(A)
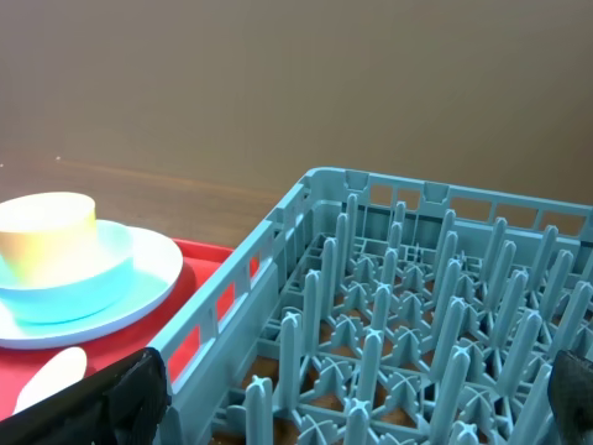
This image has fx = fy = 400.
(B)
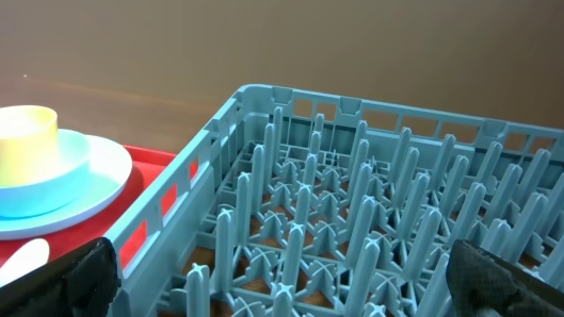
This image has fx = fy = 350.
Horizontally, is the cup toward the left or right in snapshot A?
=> left
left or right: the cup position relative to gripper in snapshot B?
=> left
